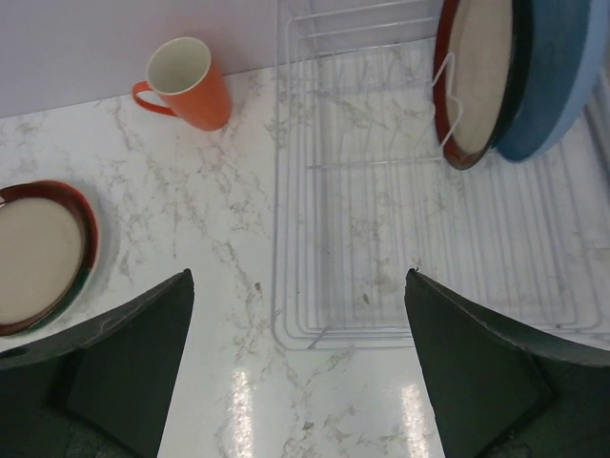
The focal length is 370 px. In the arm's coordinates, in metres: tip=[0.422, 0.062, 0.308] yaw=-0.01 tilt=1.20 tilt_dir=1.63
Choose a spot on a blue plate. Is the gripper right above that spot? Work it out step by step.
Blue plate: at (570, 28)
Spot straight below the gripper: (347, 330)
Offset right in the image ≈ 0.189 m
Offset up in the image ≈ 0.201 m
Image right, in the arm's axes = (cos(yaw), sin(yaw)) = (cos(-0.01), sin(-0.01)) = (1.000, -0.010)
Image up, in the arm's axes = (-sin(yaw), cos(yaw)) = (0.010, 1.000)
Move = offset right × image right + offset up × image up = 0.189 × (1.000, -0.010) + 0.201 × (0.010, 1.000) = (0.191, 0.199) m
Goal = tip + move = (0.422, 0.062) + (0.191, 0.199) = (0.613, 0.261) m
Length of the move = √(0.191² + 0.199²) = 0.276 m
Lined up (within 0.02 m)? 0.276 ≥ 0.02, so no
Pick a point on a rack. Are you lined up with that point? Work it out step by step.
Rack: at (374, 205)
Spot straight below the gripper: (347, 330)
Offset right in the image ≈ 0.040 m
Offset up in the image ≈ 0.146 m
Image right, in the arm's axes = (cos(yaw), sin(yaw)) = (cos(-0.01), sin(-0.01)) = (1.000, -0.010)
Image up, in the arm's axes = (-sin(yaw), cos(yaw)) = (0.010, 1.000)
Move = offset right × image right + offset up × image up = 0.040 × (1.000, -0.010) + 0.146 × (0.010, 1.000) = (0.041, 0.146) m
Goal = tip + move = (0.422, 0.062) + (0.041, 0.146) = (0.463, 0.208) m
Length of the move = √(0.041² + 0.146²) = 0.152 m
Lined up (within 0.02 m)? 0.152 ≥ 0.02, so no
